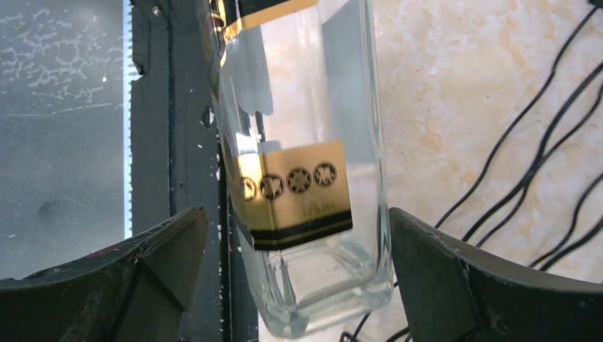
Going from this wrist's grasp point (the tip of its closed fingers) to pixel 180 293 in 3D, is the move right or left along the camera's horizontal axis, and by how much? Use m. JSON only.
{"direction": "left", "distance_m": 0.043}

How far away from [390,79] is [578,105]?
0.512 ft

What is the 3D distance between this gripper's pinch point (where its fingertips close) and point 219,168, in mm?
213

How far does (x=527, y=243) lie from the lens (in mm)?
261

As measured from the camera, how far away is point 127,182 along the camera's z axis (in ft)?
1.200

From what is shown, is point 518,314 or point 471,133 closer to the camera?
point 518,314

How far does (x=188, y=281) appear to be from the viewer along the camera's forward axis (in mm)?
126

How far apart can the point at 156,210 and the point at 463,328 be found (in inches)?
13.62

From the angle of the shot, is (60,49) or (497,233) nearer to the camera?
(497,233)

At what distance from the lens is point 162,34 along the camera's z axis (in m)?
0.357

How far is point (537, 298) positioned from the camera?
2.13 inches

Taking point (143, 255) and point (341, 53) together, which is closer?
point (143, 255)

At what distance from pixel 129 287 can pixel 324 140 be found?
3.01 inches

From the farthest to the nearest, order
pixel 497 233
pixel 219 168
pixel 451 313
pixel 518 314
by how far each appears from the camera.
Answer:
pixel 219 168, pixel 497 233, pixel 451 313, pixel 518 314

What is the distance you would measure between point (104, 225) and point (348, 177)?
1.227 feet

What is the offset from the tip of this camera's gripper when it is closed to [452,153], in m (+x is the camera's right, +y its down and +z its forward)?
(0.141, -0.038, 0.130)

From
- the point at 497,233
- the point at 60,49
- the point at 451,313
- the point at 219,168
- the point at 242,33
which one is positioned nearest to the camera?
the point at 451,313

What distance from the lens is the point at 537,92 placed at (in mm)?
262

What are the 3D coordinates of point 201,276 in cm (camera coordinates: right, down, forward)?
(-11.1, 11.4, 34.0)

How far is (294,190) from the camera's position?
0.103m

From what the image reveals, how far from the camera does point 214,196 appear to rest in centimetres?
34.0

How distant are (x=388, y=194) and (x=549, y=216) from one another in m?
0.133

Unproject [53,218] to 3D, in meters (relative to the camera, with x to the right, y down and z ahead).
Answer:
(-0.323, 0.059, 0.395)

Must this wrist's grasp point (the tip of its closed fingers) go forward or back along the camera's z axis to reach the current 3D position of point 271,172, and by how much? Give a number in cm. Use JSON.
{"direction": "back", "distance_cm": 4.4}

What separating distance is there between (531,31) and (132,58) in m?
0.417

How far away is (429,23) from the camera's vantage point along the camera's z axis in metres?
0.287

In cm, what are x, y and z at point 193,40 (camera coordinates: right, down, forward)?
(-12.5, -15.2, 35.0)
